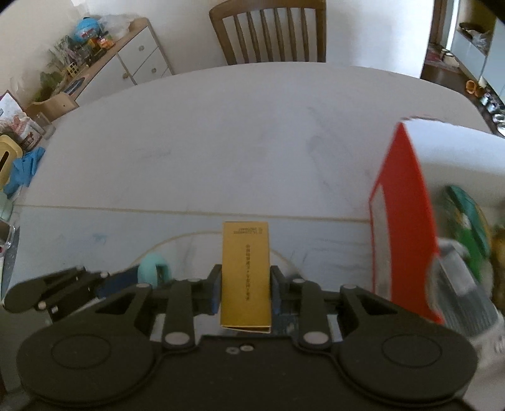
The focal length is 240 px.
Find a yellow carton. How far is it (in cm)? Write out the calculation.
Position in the image: (246, 275)
Edge pixels: (246, 221), (246, 330)
Size in the image = 330 - 221 = 109 px
Physical size ≈ 6.3 cm
Distance = focal length × physical size / size in the image = 240 × 6.3 / 109 = 13.9 cm
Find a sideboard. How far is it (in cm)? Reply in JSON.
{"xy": [133, 51], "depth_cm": 71.7}
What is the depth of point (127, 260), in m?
0.251
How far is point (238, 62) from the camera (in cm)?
90.1
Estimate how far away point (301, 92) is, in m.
0.310
